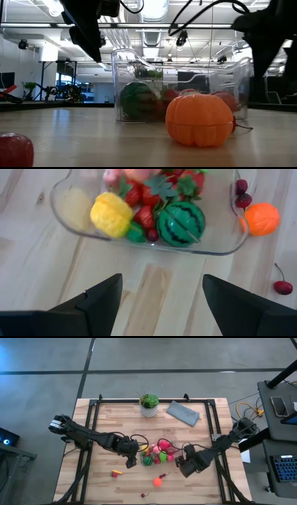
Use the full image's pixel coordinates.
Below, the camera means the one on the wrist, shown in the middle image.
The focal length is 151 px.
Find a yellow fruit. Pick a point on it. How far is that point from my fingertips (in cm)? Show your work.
Where the fingertips would meet: pixel (163, 280), depth ~ 11.0 cm
Yellow fruit: pixel (110, 214), depth ~ 17.7 cm
Forward = object depth - fingertip depth = 17.7 - 11.0 = 6.7 cm
Right of the fingertips ~ -5.6 cm
Down from the fingertips ~ -6.6 cm
Total distance = sqrt(forward**2 + right**2 + down**2) = sqrt(6.7**2 + (-5.6)**2 + (-6.6)**2) = 10.9 cm
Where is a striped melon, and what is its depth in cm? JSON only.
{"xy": [180, 223], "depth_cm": 17.8}
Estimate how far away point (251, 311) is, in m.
0.063
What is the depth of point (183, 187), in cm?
20.2
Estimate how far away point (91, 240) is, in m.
0.217
